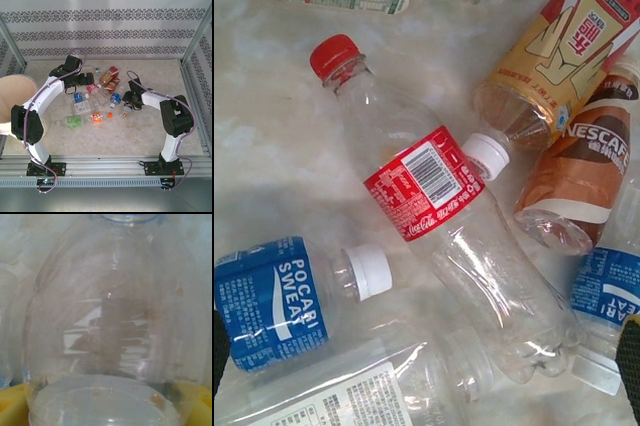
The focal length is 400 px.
axial distance tip to the red-label bottle at pixel (x=435, y=214) = 12.5 centimeters
end effector lateral offset to the red-label bottle at pixel (x=435, y=214) = right: 0.8 centimeters
approach-axis distance from the jaw tips to the tan carton-style bottle at pixel (x=566, y=43) = 19.9 centimeters
TCP proximity winner the blue Pocari bottle at pixel (x=273, y=301) vs the brown Nescafe bottle at pixel (x=583, y=169) = the blue Pocari bottle
shift to point the jaws at the tan carton-style bottle at pixel (x=566, y=43) = right: 9.3 centimeters / up: 4.3 centimeters
